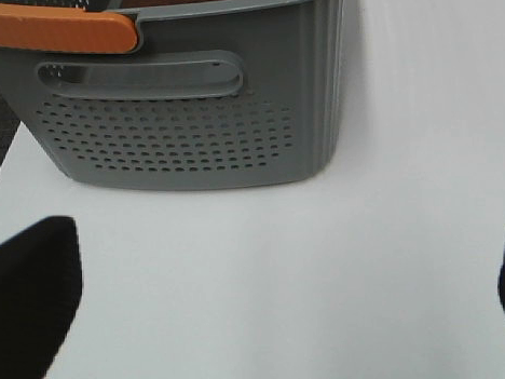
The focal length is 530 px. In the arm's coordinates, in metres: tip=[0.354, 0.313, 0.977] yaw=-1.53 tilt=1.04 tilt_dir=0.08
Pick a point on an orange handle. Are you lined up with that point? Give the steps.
Orange handle: pixel (42, 24)
Where the gripper would land, going straight down: below the image
Error right in the image ≈ -0.124 m
Error up in the image ≈ 0.146 m
Image right, in the arm's axes = (cos(yaw), sin(yaw)) = (cos(-1.53), sin(-1.53)) = (0.041, -0.999)
Image up, in the arm's axes = (-sin(yaw), cos(yaw)) = (0.999, 0.041)
Move = error right × image right + error up × image up = -0.124 × (0.041, -0.999) + 0.146 × (0.999, 0.041) = (0.141, 0.130) m
Goal = tip + move = (0.354, 0.313) + (0.141, 0.130) = (0.495, 0.443) m
Length of the move = √(0.141² + 0.130²) = 0.192 m
Lined up (within 0.02 m)? 0.192 ≥ 0.02, so no
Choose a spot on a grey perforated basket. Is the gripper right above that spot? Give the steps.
Grey perforated basket: pixel (187, 104)
Where the gripper would land, going straight down: below the image
Error right in the image ≈ -0.070 m
Error up in the image ≈ 0.155 m
Image right, in the arm's axes = (cos(yaw), sin(yaw)) = (cos(-1.53), sin(-1.53)) = (0.041, -0.999)
Image up, in the arm's axes = (-sin(yaw), cos(yaw)) = (0.999, 0.041)
Move = error right × image right + error up × image up = -0.070 × (0.041, -0.999) + 0.155 × (0.999, 0.041) = (0.152, 0.076) m
Goal = tip + move = (0.354, 0.313) + (0.152, 0.076) = (0.506, 0.389) m
Length of the move = √(0.152² + 0.076²) = 0.170 m
Lined up (within 0.02 m)? 0.170 ≥ 0.02, so no
